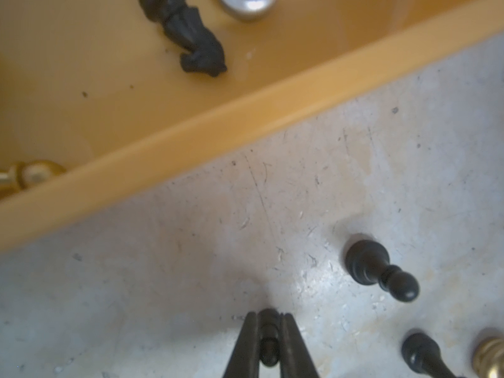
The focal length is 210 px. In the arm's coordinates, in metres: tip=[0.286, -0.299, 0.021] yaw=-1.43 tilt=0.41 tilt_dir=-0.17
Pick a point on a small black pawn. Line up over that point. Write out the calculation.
Small black pawn: at (269, 331)
Where the gripper would land: (262, 317)
Offset right in the image ≈ 0.003 m
Offset up in the image ≈ -0.003 m
Image right, in the arm's axes = (cos(yaw), sin(yaw)) = (cos(-1.43), sin(-1.43)) = (0.140, -0.990)
Image up, in the arm's axes = (-sin(yaw), cos(yaw)) = (0.990, 0.140)
Move = offset right × image right + offset up × image up = 0.003 × (0.140, -0.990) + (-0.003) × (0.990, 0.140) = (-0.003, -0.003) m
New position = tip + move = (0.286, -0.299) + (-0.003, -0.003) = (0.283, -0.302) m
Length of the move = √((-0.003)² + (-0.003)²) = 0.004 m
Lined up to begin with (within 0.02 m)? 0.004 < 0.02, so yes
